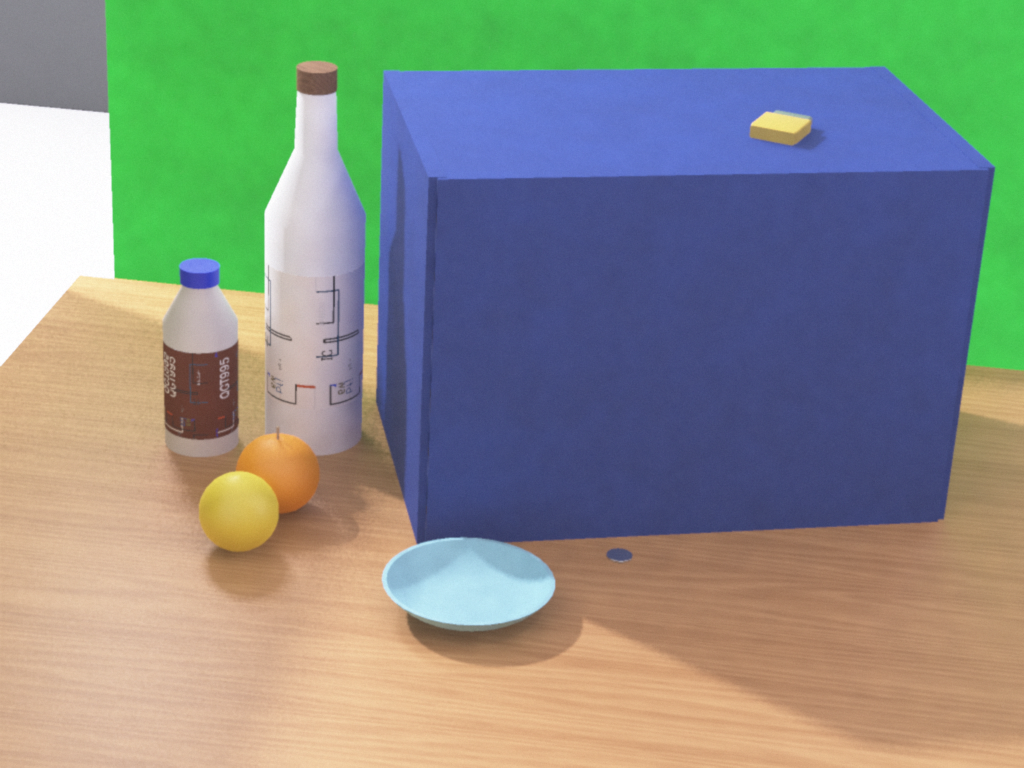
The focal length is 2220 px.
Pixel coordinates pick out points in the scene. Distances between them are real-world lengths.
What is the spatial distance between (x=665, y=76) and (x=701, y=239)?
0.749ft

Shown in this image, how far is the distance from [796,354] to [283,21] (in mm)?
688

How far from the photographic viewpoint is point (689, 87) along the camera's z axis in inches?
66.90

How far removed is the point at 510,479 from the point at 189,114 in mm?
669

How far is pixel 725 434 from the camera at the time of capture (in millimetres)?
1611

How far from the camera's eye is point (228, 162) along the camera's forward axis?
6.926 feet

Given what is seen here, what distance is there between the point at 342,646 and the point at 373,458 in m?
0.276

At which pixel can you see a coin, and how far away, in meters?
(619, 555), 1.603 meters

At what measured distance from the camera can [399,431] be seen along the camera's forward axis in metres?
1.680

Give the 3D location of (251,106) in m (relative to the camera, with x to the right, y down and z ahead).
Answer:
(-0.244, -0.260, 2.084)

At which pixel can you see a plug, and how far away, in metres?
(781, 127), 1.590 metres

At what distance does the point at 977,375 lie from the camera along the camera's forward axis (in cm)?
192.3

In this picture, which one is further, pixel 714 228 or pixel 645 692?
pixel 714 228

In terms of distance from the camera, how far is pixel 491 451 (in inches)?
62.29

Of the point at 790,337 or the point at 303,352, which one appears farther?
the point at 303,352

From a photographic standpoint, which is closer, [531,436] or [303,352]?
[531,436]

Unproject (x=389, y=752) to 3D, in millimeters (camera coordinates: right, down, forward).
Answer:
(-75, 227, 1370)

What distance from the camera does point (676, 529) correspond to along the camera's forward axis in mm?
1638

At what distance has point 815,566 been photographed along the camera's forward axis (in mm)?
1606
